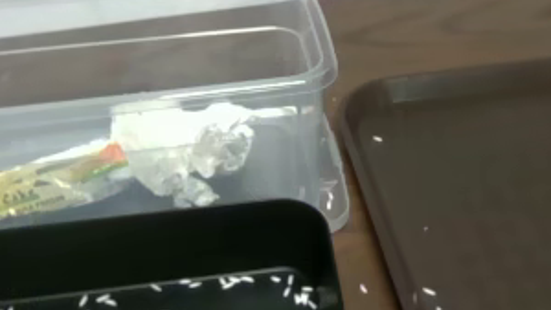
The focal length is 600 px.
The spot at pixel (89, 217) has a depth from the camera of 0.318 m.
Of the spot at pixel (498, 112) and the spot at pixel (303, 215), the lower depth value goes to the spot at pixel (303, 215).
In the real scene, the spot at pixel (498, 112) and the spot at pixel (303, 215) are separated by 0.197 m, point to point.
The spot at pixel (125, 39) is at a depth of 0.397 m.
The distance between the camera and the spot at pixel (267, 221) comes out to 0.302 m.
